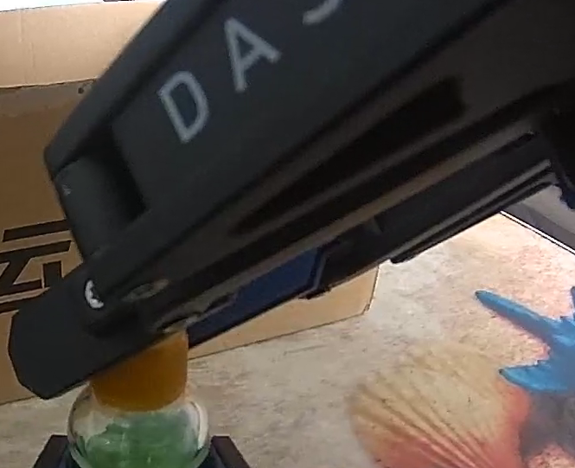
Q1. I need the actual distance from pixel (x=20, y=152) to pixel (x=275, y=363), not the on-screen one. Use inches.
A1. ~5.1 inches

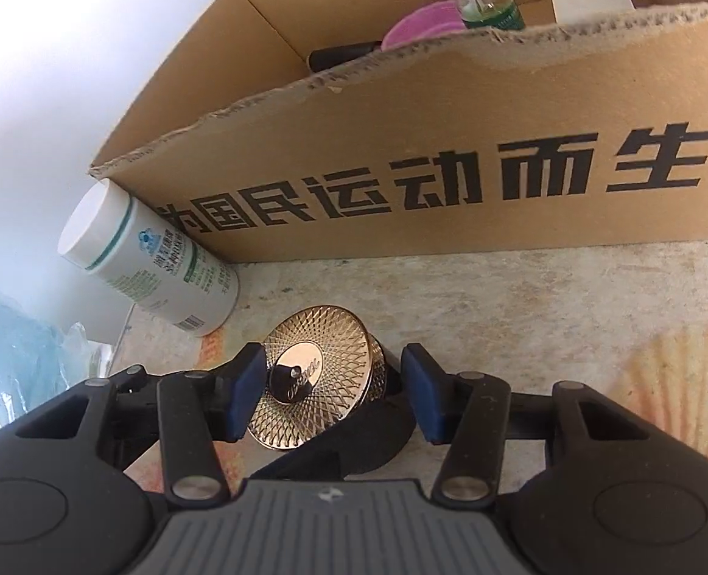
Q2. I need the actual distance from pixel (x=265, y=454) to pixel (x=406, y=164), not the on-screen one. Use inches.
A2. ~5.8 inches

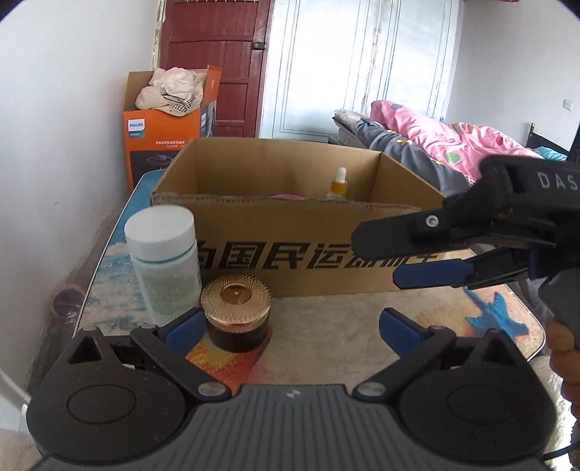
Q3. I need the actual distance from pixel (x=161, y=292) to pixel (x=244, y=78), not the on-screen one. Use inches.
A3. ~81.9 inches

